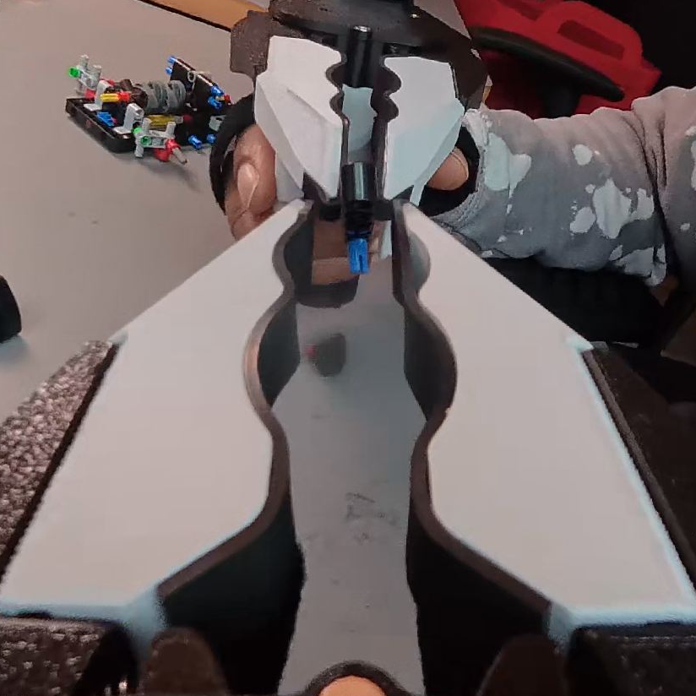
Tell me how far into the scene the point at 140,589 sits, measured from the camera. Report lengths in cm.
7

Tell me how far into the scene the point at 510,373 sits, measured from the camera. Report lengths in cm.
9

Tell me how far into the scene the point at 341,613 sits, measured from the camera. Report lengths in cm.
23

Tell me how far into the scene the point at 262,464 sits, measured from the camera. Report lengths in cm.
8

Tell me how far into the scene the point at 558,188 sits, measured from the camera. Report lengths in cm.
39

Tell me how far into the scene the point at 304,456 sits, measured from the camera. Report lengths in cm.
28

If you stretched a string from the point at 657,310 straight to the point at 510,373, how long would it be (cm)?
40

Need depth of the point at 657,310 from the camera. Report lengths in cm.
45

